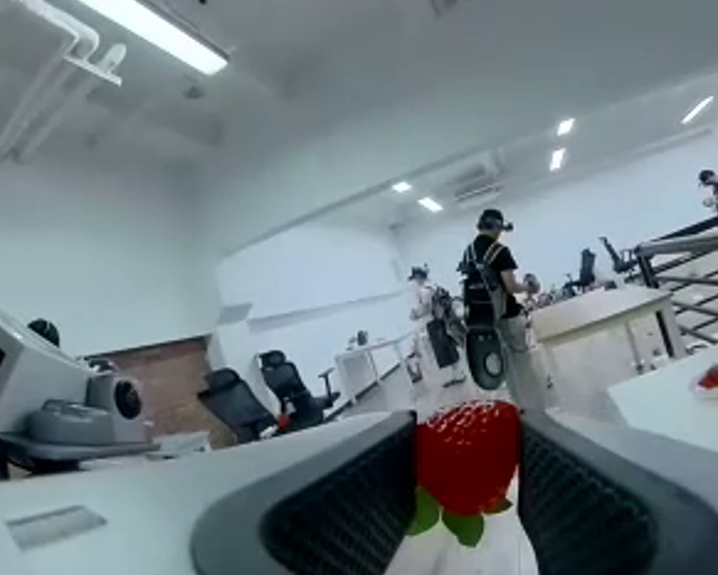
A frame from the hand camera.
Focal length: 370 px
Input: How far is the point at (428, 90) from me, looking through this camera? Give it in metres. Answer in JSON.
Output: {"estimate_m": 2.67}
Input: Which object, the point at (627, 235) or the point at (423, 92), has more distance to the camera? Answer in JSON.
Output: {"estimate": "point at (627, 235)"}
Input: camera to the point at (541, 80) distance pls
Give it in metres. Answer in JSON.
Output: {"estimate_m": 2.31}
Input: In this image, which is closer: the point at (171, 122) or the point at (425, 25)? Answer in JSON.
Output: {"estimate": "point at (425, 25)"}
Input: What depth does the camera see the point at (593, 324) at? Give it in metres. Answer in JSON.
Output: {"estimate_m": 1.70}
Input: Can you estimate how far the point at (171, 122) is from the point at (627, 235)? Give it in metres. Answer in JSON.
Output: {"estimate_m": 6.01}
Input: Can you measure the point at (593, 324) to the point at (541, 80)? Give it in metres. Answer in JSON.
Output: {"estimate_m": 1.92}
